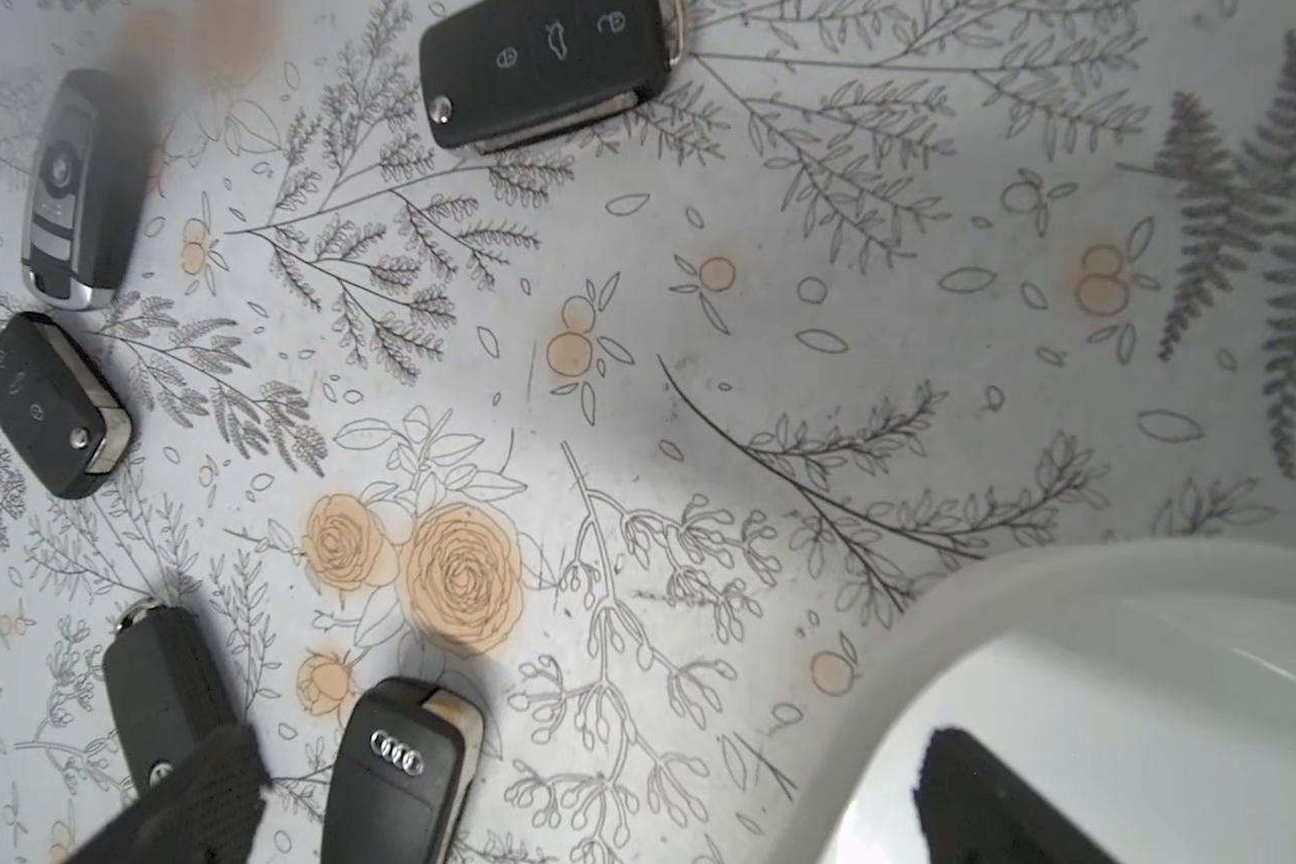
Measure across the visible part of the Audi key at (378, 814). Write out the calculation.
Physical size ≈ 3.4 cm
Endpoints: (328, 798), (452, 839)
Size in pixels = √((452 - 328)² + (839 - 798)²) = 131 px
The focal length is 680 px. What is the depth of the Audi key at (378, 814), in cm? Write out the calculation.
Distance from the camera = focal length × physical size / size in pixels = 680 × 3.4 / 131 = 17.6 cm
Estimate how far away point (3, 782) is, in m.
0.252
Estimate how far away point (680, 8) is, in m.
0.168
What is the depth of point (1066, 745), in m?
0.134
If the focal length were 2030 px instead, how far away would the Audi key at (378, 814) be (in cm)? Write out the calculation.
Distance from the camera = focal length × physical size / size in pixels = 2030 × 3.4 / 131 = 52.7 cm
